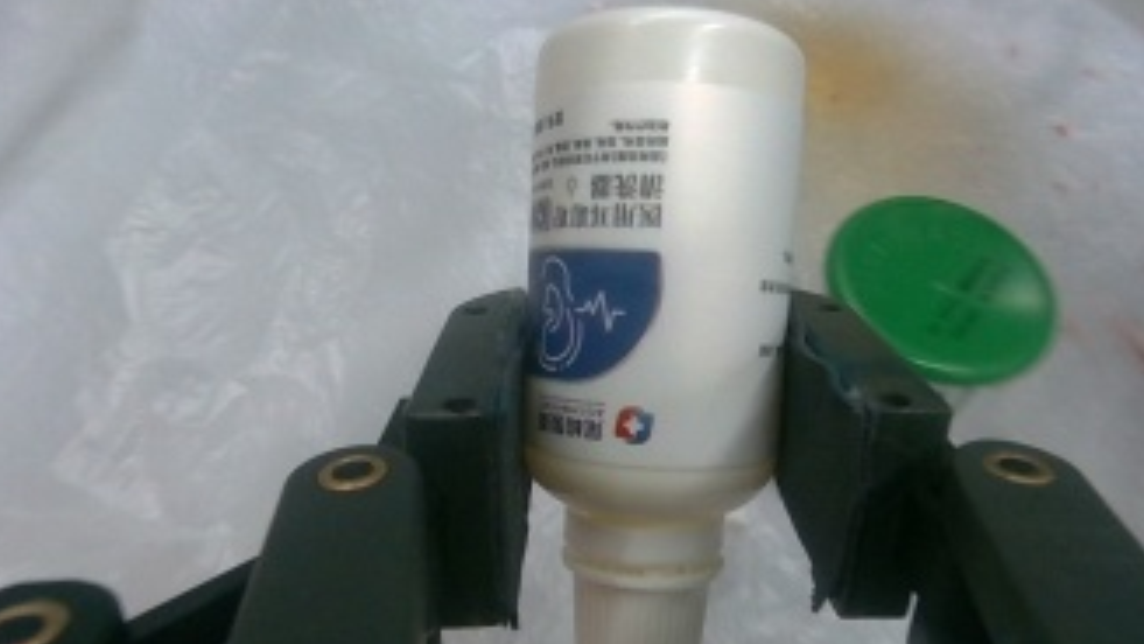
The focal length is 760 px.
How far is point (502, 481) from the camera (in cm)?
7.9
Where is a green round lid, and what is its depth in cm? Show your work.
Pixel: (935, 274)
Opposite edges: (864, 210), (1029, 361)
Apparent size = √((1029 - 864)² + (361 - 210)²) = 224 px
True size ≈ 3.7 cm
Distance = focal length · true size / apparent size = 760 · 3.7 / 224 = 12.6 cm
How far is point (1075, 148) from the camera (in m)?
0.23
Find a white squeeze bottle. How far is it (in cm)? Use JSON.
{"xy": [669, 82], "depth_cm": 8.5}
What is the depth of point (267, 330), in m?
0.17
